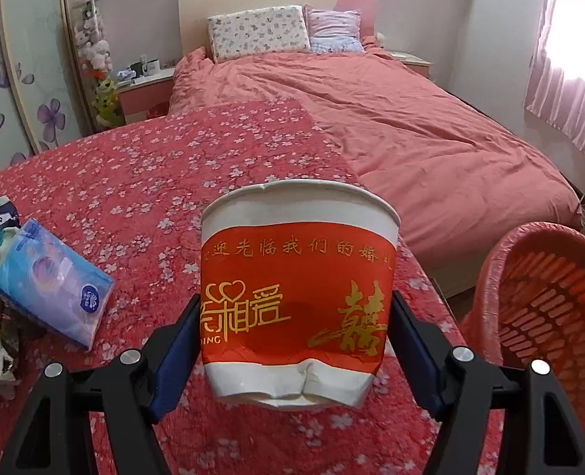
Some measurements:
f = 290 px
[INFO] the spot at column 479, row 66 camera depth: 1.951 metres
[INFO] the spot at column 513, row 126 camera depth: 1.844 metres
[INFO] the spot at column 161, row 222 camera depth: 0.217 metres
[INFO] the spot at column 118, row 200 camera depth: 0.236 metres
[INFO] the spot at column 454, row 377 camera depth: 0.066 metres
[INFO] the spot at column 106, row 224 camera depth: 0.214 metres
